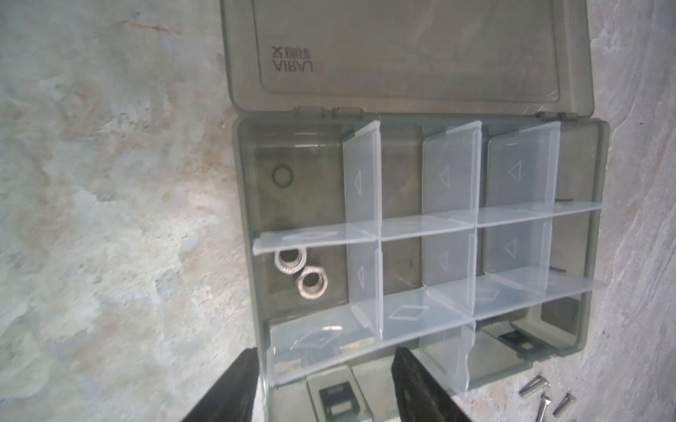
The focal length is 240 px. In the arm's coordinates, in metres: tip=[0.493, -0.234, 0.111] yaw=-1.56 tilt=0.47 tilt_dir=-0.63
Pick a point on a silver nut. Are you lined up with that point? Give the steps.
Silver nut: pixel (289, 267)
Going straight down, the gripper lands at: (288, 280)
Error right in the image: about -0.001 m
Error up in the image: about 0.013 m
Image right, in the arm's axes = (cos(yaw), sin(yaw)) = (cos(-1.56), sin(-1.56)) = (0.011, -1.000)
Image up, in the arm's axes = (-sin(yaw), cos(yaw)) = (1.000, 0.011)
Move = error right * image right + error up * image up = -0.001 * (0.011, -1.000) + 0.013 * (1.000, 0.011) = (0.013, 0.001) m
Target = tip + move = (0.493, -0.234) + (0.013, 0.001) = (0.506, -0.233) m
Distance to move = sqrt(0.013^2 + 0.001^2) = 0.013 m
Lined up (within 0.02 m)? 0.013 < 0.02, so yes
